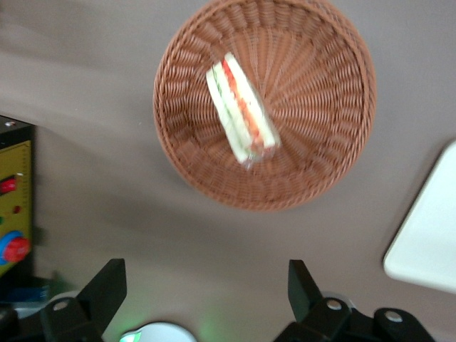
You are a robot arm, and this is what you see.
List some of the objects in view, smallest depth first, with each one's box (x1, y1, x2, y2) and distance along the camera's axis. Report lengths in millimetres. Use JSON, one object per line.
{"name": "wrapped sandwich", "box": [207, 53, 281, 169], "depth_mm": 312}
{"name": "brown wicker basket", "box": [154, 0, 376, 211], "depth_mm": 379}
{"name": "yellow black control box", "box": [0, 116, 34, 278], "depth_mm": 421}
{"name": "white tray", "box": [383, 142, 456, 294], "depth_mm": 489}

